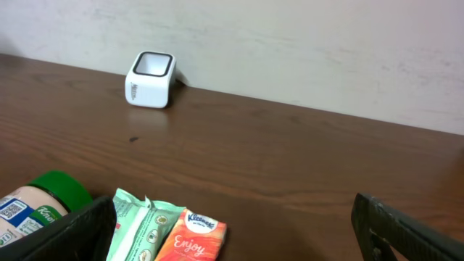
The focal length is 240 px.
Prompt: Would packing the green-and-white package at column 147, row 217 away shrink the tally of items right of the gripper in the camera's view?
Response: no

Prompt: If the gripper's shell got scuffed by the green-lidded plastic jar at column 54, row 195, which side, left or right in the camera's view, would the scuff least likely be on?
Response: right

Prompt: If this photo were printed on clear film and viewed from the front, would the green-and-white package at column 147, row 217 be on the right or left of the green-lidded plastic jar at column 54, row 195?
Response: right

